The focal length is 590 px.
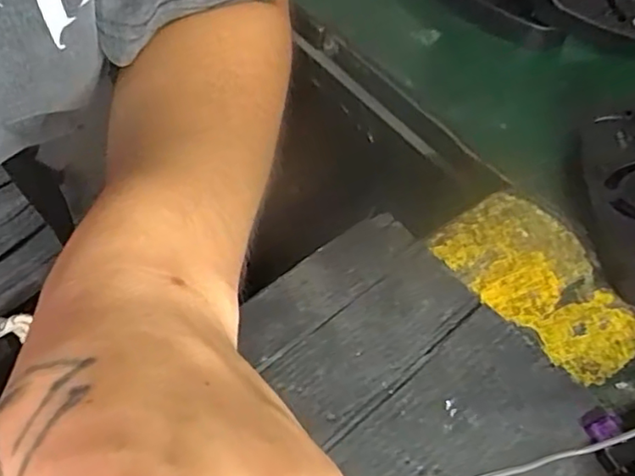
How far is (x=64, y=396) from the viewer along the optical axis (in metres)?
0.12

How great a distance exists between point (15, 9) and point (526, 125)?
0.885 feet

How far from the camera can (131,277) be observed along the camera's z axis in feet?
0.50

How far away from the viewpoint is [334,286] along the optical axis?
263 millimetres

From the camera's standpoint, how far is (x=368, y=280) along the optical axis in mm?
268

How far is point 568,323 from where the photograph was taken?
0.28 m

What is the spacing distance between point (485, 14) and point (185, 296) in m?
0.33

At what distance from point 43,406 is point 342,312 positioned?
0.505 feet

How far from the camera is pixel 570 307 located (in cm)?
28.5

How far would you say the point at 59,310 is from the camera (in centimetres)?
14.3

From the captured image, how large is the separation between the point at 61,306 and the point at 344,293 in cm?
14.1

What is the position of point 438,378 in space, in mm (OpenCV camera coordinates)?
(48, 58, 247)

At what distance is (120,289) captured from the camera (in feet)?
0.48

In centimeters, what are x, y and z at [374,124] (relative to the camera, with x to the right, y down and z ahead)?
(3.6, -7.8, 43.9)

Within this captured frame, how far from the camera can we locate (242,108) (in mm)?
253

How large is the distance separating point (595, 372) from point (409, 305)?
0.08m

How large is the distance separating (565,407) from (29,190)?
27.2 centimetres

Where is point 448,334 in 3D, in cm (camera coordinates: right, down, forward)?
(5.4, 4.3, 26.0)
